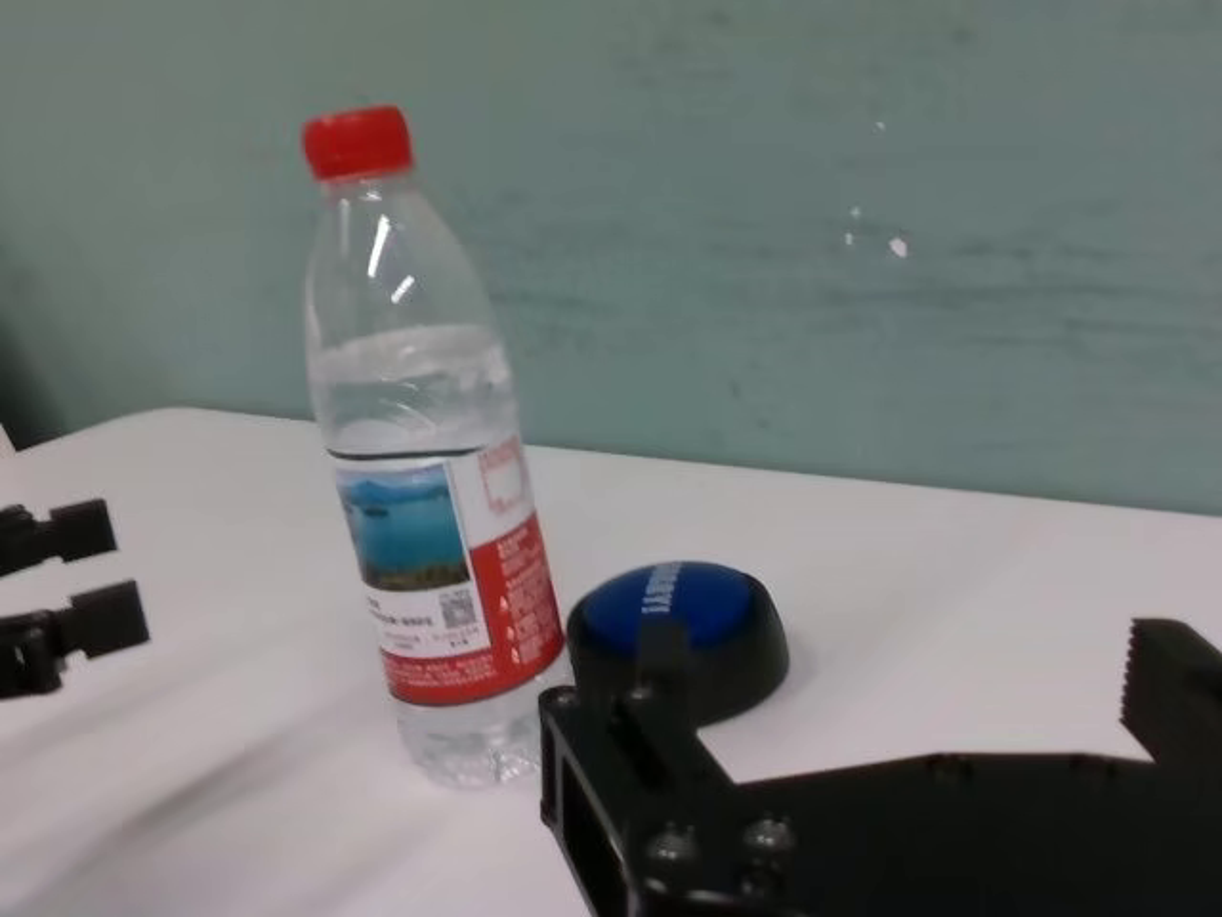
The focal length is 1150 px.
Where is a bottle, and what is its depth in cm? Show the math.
Position in the image: (405, 354)
Opposite edges: (343, 114), (509, 779)
Span in the image = √((509 - 343)² + (779 - 114)²) = 685 px
Actual span ≈ 22.0 cm
Depth = focal length × actual span / span in the image = 1150 × 22.0 / 685 = 36.9 cm
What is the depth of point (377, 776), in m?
0.415
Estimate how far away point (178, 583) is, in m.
0.626
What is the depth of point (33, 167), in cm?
104.6
